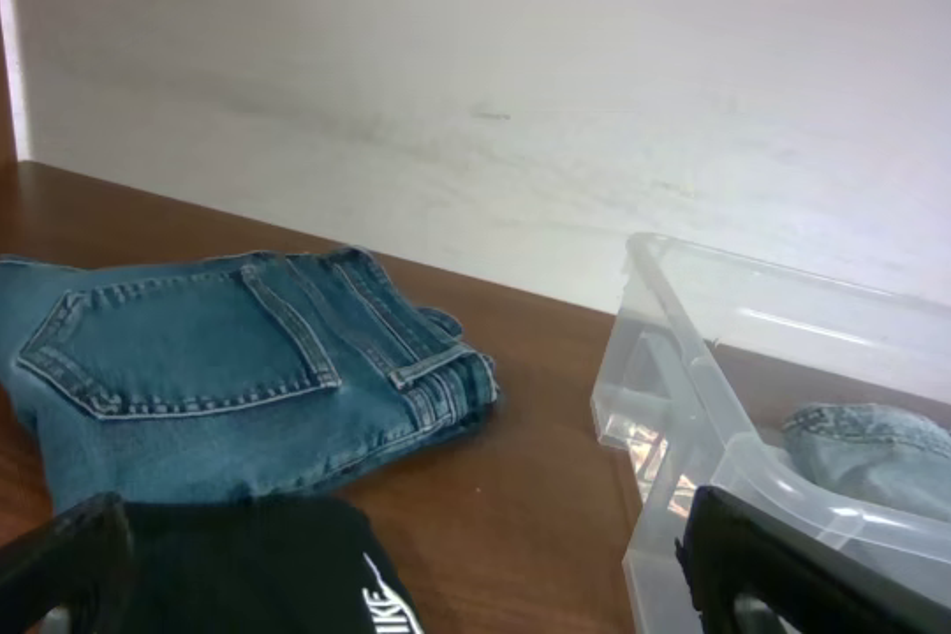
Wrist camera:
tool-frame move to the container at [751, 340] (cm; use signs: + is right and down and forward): (25.2, 13.0, 30.5)
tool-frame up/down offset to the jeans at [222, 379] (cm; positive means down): 9.4
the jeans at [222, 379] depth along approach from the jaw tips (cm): 19.3
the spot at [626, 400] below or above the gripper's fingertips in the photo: above
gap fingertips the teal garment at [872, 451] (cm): 43.1
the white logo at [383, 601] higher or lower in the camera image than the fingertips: lower
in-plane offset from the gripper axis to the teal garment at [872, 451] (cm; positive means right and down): (31.3, 17.9)
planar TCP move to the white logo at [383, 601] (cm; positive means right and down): (-1.3, 14.0)
